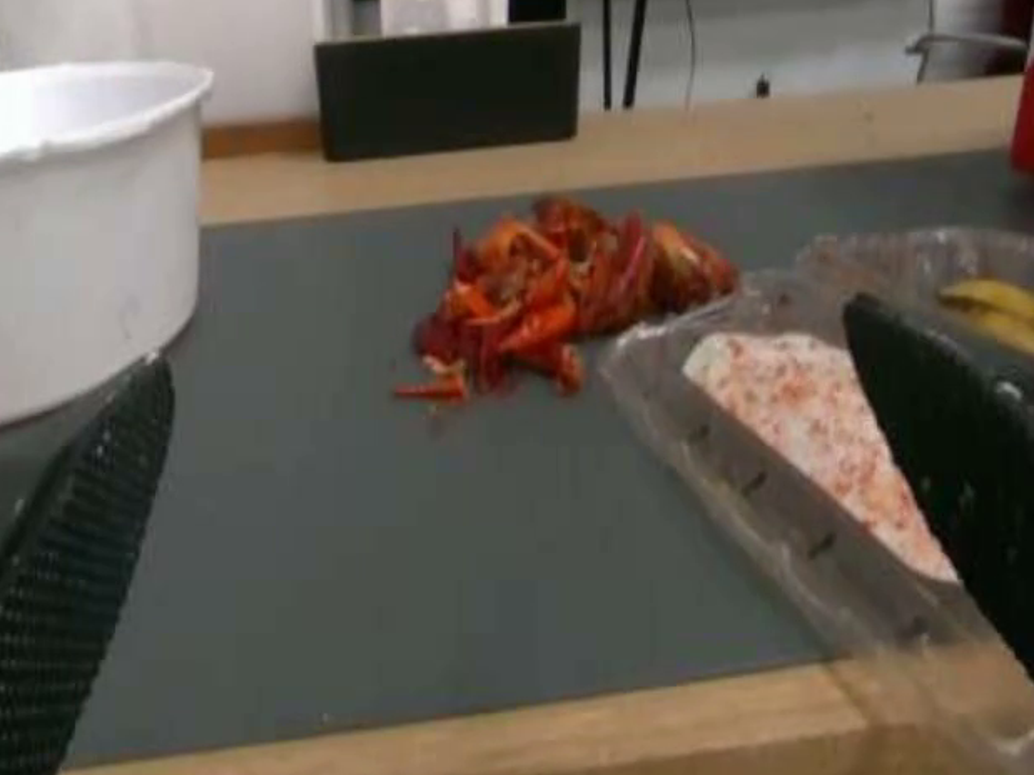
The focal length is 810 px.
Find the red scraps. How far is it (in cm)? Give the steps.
Position in the image: (562, 288)
Endpoints: (437, 305), (735, 280)
Span in the image = √((735 − 437)² + (305 − 280)²) = 299 px
True span ≈ 13.3 cm
Depth = focal length × true span / span in the image = 810 × 13.3 / 299 = 36.0 cm
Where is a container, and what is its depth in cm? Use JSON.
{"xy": [836, 423], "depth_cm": 23.4}
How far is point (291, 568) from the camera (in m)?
0.232
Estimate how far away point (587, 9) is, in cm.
264.1
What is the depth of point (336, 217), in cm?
54.1
